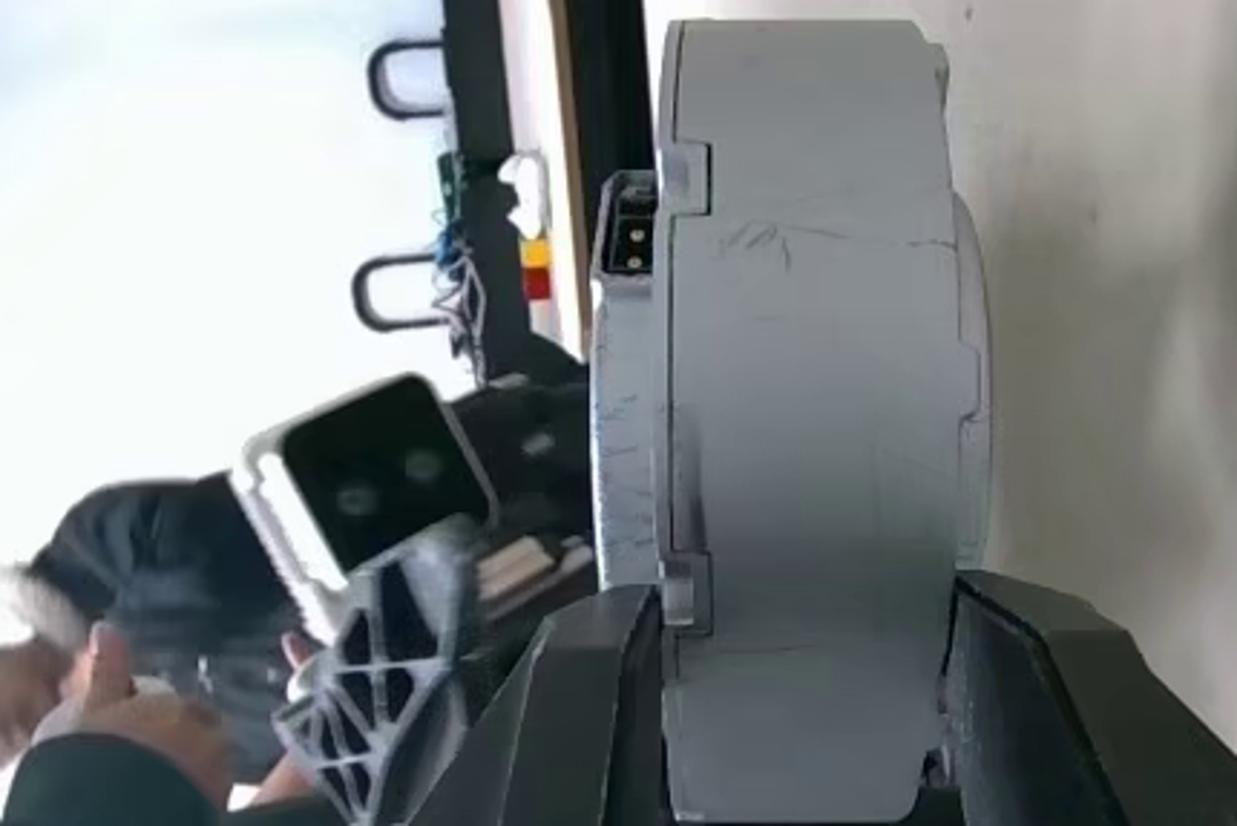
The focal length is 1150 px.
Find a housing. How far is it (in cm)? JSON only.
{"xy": [804, 424], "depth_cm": 9.4}
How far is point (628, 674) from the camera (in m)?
0.078
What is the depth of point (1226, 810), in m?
0.066
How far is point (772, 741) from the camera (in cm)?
10.5
